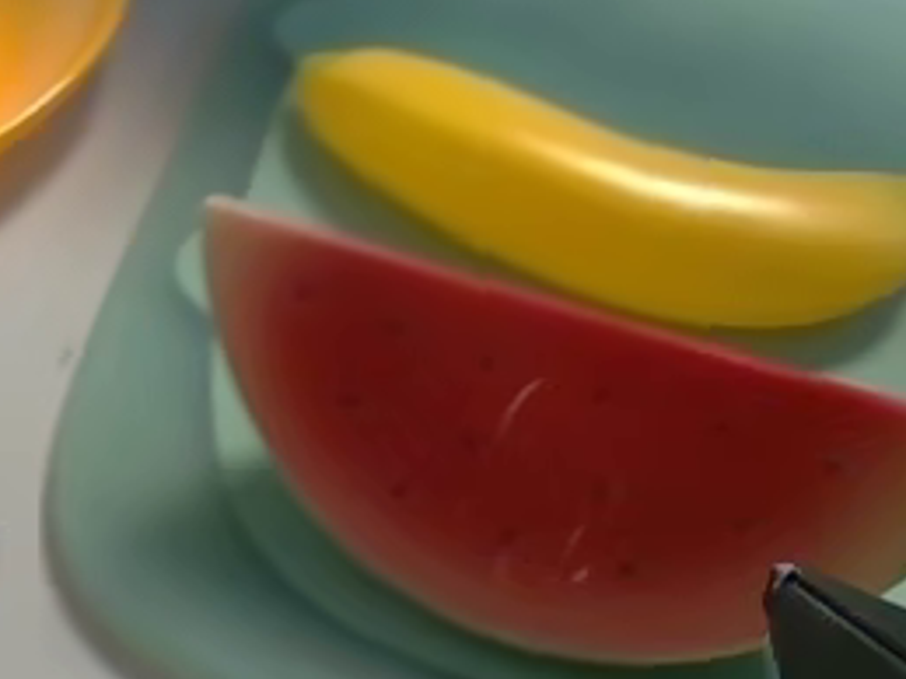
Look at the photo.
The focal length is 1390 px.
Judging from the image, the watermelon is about 10.7 centimetres long.
